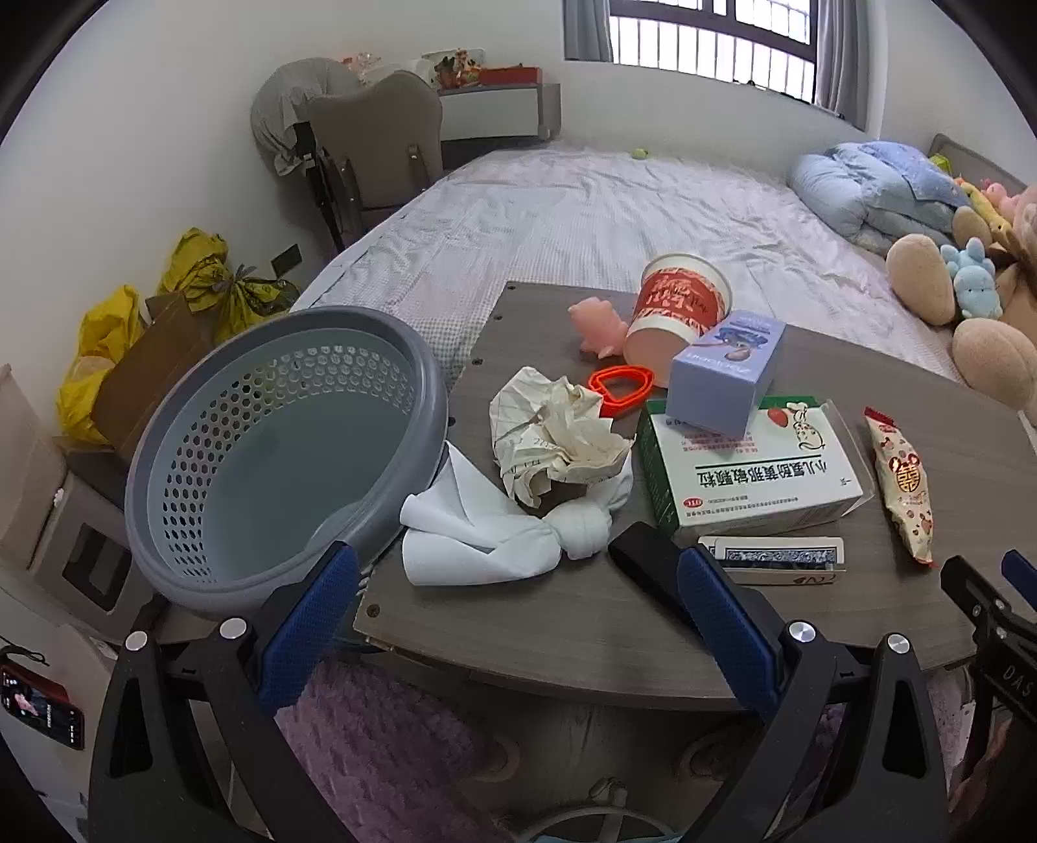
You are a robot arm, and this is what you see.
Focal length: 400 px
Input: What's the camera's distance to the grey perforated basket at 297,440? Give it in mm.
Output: 381
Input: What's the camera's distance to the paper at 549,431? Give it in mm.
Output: 196
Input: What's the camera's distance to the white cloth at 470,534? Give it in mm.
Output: 176
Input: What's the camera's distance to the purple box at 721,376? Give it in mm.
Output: 166
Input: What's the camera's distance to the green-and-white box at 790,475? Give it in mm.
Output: 175
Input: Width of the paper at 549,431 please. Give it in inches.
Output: 2.3
